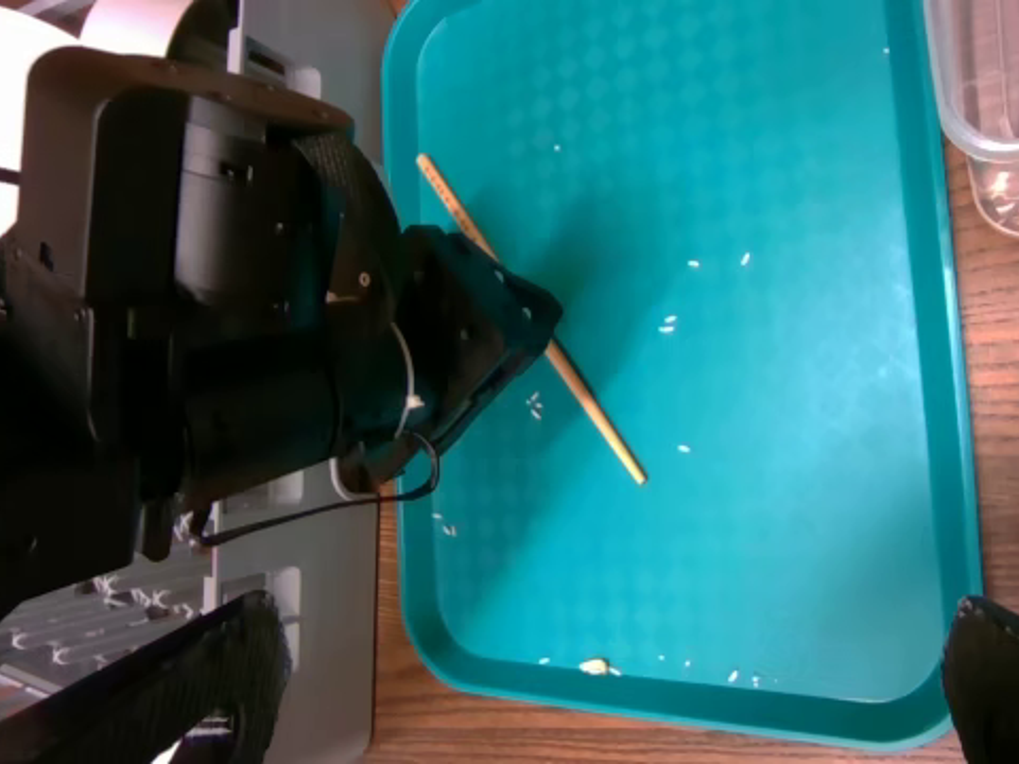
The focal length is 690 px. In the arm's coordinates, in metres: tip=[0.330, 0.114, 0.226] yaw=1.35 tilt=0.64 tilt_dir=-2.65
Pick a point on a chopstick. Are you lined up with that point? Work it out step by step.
Chopstick: pixel (427, 166)
Where the gripper would land if it went straight down: (846, 480)
Gap right in the image ≈ -0.241 m
Gap up in the image ≈ 0.177 m
Image right, in the arm's axes = (cos(yaw), sin(yaw)) = (cos(1.35), sin(1.35)) = (0.219, 0.976)
Image up, in the arm's axes = (-sin(yaw), cos(yaw)) = (-0.976, 0.219)
Move = gap right × image right + gap up × image up = -0.241 × (0.219, 0.976) + 0.177 × (-0.976, 0.219) = (-0.226, -0.196) m
Target = tip + move = (0.330, 0.114) + (-0.226, -0.196) = (0.104, -0.082) m
Distance to move = √((-0.226)² + (-0.196)²) = 0.299 m
Lined up (within 0.02 m)? 0.299 ≥ 0.02, so no
